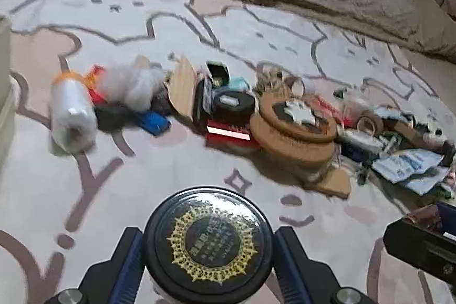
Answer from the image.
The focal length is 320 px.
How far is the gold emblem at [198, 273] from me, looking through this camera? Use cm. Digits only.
10.4
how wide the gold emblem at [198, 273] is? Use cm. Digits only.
2.9
